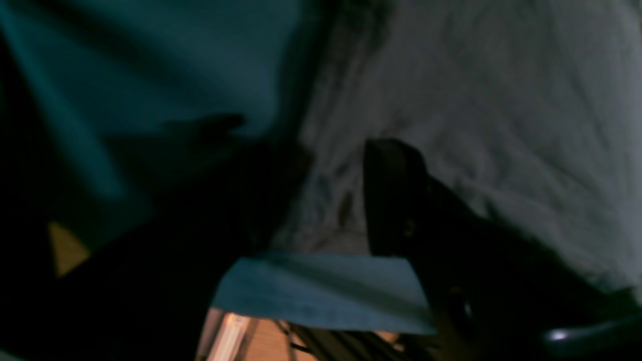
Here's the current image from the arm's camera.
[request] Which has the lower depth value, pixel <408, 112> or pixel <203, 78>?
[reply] pixel <203, 78>
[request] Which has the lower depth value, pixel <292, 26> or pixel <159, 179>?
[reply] pixel <159, 179>
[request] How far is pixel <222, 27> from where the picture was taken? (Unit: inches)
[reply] 4.1 in
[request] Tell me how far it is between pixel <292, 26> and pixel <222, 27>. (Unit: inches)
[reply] 1.1 in
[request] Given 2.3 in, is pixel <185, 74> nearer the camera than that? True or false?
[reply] false
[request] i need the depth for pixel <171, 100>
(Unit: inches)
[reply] 3.8 in
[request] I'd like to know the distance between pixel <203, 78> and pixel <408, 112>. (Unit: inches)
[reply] 3.9 in
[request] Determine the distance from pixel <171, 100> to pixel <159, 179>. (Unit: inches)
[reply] 1.1 in
